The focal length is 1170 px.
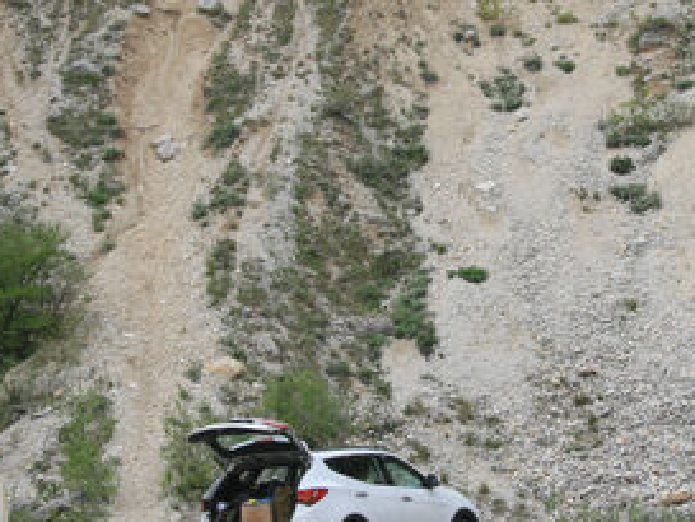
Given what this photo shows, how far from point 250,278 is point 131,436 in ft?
15.2

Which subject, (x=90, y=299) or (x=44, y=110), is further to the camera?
(x=44, y=110)

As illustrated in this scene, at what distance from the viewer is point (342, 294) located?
2331 centimetres

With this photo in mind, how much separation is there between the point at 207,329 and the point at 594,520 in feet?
26.0

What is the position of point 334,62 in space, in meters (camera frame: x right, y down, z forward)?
(-0.31, -4.90, 28.80)

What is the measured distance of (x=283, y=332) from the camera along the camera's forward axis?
71.1ft

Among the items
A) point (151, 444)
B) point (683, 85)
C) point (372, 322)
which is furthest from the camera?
point (683, 85)

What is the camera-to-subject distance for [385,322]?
22657mm

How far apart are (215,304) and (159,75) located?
397 inches

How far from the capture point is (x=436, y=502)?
13.7 m

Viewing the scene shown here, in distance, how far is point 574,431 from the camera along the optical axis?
65.0ft

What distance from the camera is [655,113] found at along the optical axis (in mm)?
26587

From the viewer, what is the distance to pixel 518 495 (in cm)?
1851

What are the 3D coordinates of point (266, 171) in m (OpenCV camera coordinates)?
(-1.75, -1.94, 25.56)

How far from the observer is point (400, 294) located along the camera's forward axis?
23.5 m

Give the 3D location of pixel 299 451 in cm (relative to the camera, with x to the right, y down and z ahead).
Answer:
(-50, 203, 1280)

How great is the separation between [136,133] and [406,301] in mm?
8915

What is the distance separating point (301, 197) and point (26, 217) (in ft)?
18.8

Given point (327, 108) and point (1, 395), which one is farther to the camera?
point (327, 108)

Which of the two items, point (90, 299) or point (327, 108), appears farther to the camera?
point (327, 108)

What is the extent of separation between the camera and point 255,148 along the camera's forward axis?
87.0 feet

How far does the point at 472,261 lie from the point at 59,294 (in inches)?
319

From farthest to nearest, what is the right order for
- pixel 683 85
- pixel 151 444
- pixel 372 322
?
pixel 683 85
pixel 372 322
pixel 151 444
